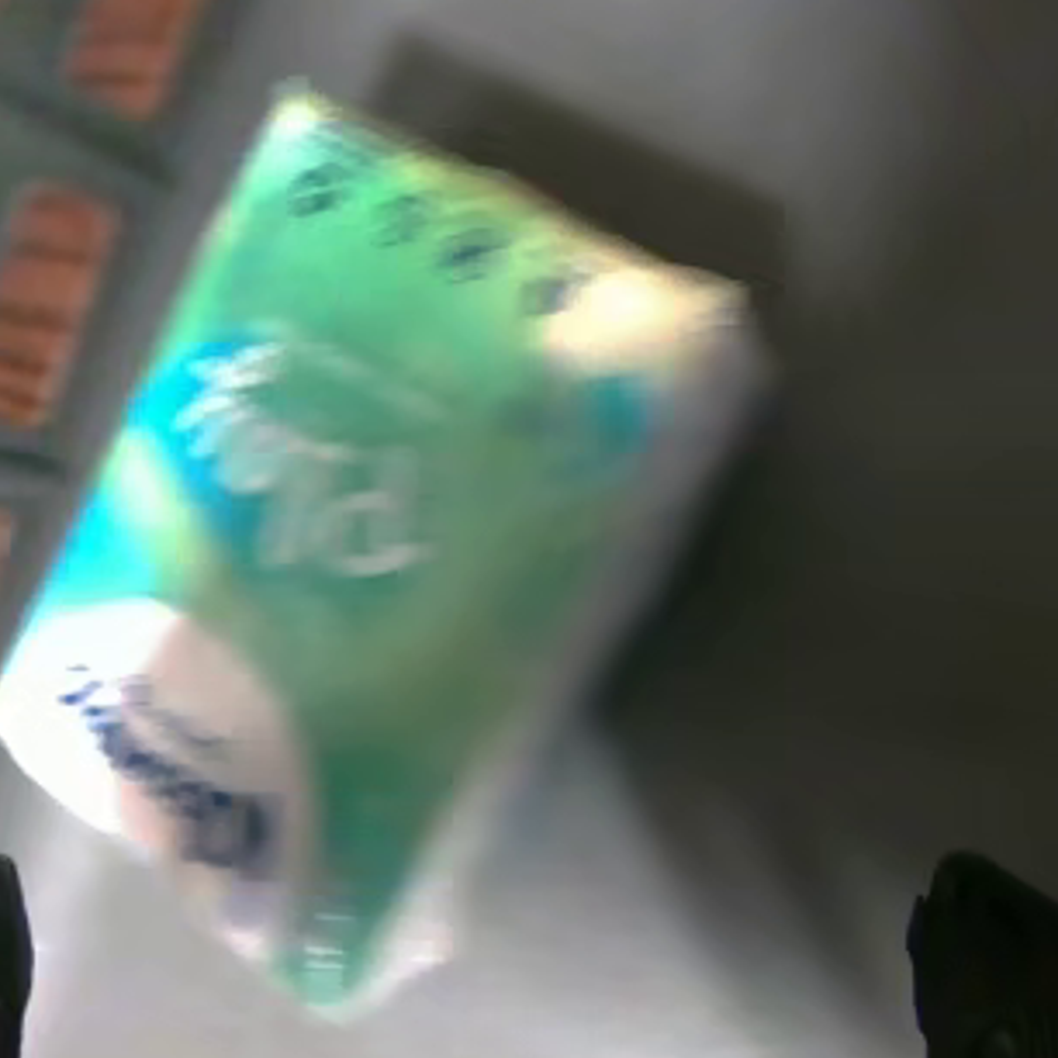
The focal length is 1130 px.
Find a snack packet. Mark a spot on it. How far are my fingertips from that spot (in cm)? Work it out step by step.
Where the fingertips would meet: at (450, 921), depth: about 9.5 cm
Snack packet: at (440, 402), depth: about 9.7 cm
Ahead = object depth - fingertip depth = 9.7 - 9.5 = 0.2 cm
Right of the fingertips: about -0.1 cm
Down from the fingertips: about -4.4 cm
Distance = sqrt(ahead^2 + right^2 + down^2) = sqrt(0.2^2 + (-0.1)^2 + (-4.4)^2) = 4.4 cm
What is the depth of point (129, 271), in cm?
12.9
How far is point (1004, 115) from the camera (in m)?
0.105
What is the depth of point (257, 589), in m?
0.102
